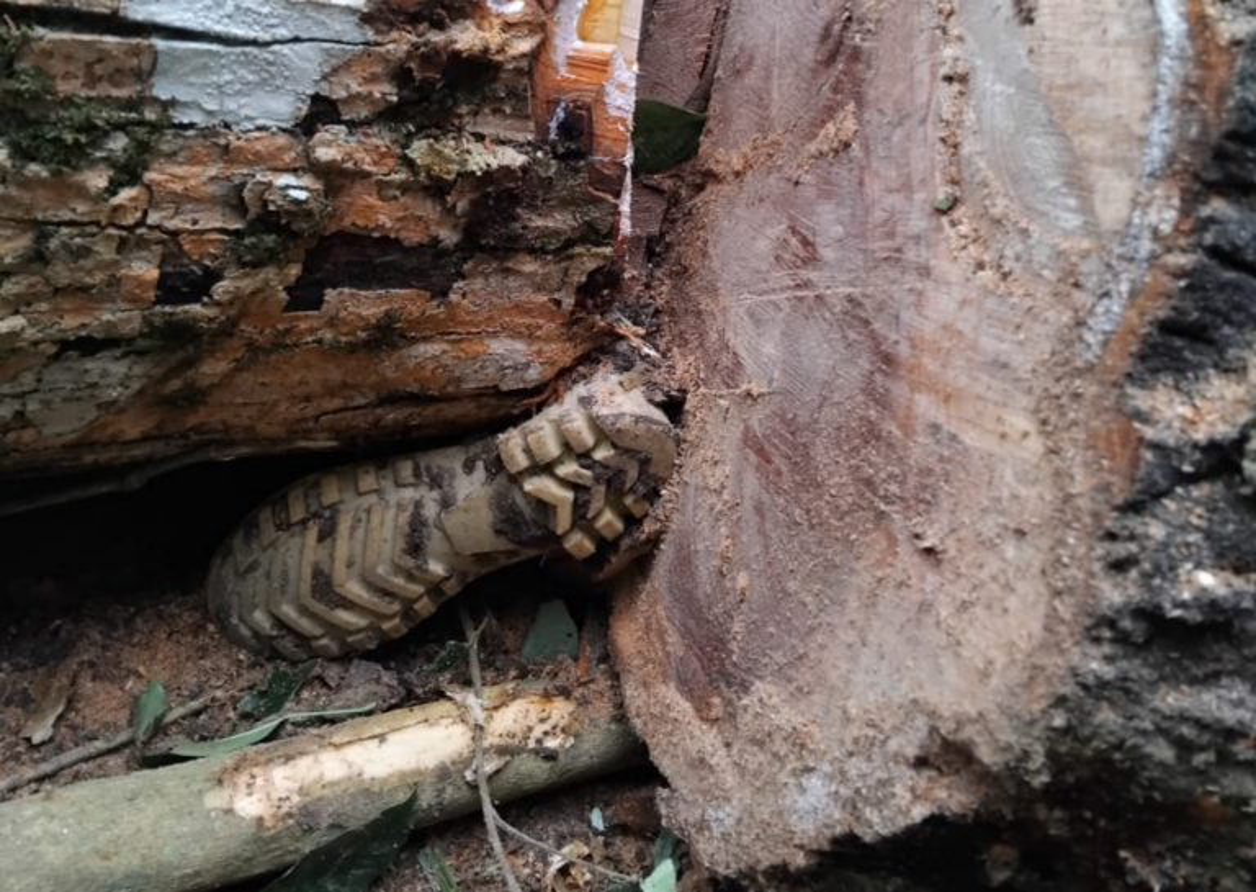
I'm trying to figure out if the muddy boot located at (437, 526) or pixel (1117, 429) is closer to the camera. Which?
Answer: pixel (1117, 429)
I'm trying to figure out if the green leaf located at (257, 734) or pixel (131, 2) is closer to the camera. Which?
Answer: pixel (131, 2)
Find the distance between the small twig located at (484, 778) and the camera. [mm] No need to be exact.
Answer: 1045
Tell me the distance from the camera to pixel (846, 172). [mm] No need to be exact.
Answer: 930
How far off is the muddy boot located at (437, 526) from the small twig located at (484, 778) (mm)? No need to be exact.
Answer: 148
distance from camera to pixel (810, 576) (mm)? No need to be exact.
Answer: 935
